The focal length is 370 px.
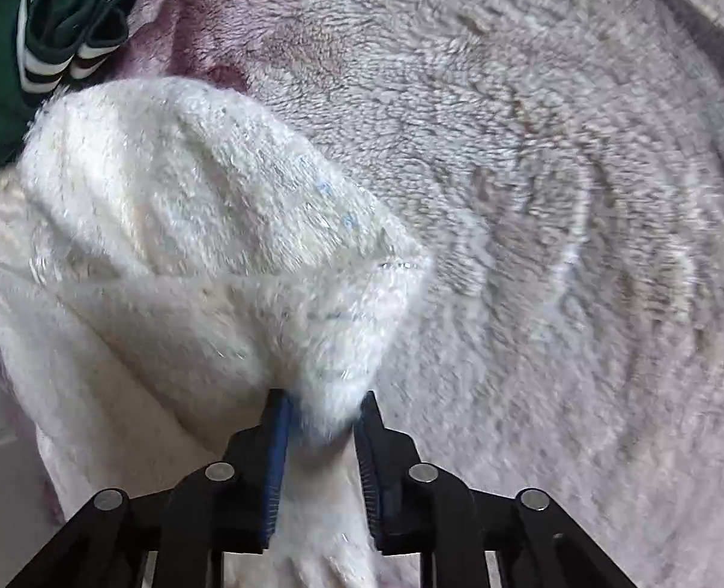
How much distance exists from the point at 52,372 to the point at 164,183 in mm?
103

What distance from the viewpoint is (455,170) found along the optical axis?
0.344ft

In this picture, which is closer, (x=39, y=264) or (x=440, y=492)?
(x=440, y=492)

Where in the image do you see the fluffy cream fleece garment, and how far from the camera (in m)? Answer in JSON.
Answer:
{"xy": [179, 260], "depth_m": 0.105}

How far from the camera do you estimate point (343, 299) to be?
9.6 cm

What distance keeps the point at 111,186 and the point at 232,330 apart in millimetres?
73

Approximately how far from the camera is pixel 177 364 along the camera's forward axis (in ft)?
0.352

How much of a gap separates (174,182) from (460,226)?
3.60 inches

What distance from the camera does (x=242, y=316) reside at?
0.101m

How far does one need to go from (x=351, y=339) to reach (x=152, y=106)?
10.7cm

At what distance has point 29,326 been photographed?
0.116 meters

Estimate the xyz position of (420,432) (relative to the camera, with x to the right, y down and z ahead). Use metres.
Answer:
(0.021, 0.049, 0.122)

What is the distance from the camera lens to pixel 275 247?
0.330 feet

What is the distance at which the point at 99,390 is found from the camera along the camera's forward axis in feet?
0.380

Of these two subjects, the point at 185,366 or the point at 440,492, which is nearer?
the point at 440,492

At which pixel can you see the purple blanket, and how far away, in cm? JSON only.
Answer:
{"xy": [563, 140], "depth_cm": 9.0}

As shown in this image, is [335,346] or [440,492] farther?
[335,346]

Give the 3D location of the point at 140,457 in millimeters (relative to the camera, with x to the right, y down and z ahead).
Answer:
(-84, 63, 113)

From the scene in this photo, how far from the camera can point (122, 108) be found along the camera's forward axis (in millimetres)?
107
